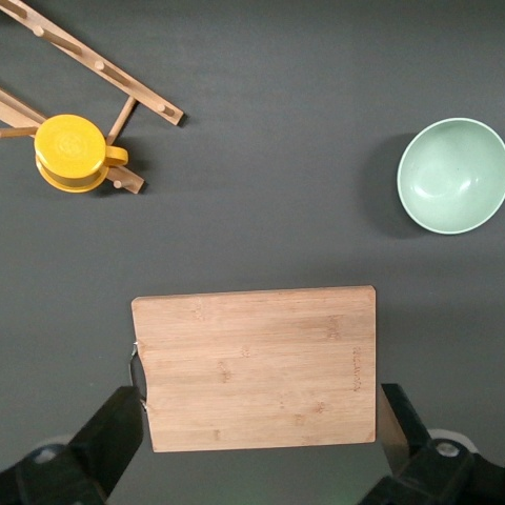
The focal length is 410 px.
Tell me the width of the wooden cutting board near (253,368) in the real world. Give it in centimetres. about 32.6 cm
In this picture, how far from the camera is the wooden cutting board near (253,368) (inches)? about 22.6 in
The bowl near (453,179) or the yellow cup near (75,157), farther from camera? the bowl
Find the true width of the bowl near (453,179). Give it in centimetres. about 13.5 cm
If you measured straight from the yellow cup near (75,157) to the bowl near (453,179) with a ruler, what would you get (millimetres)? about 448 mm
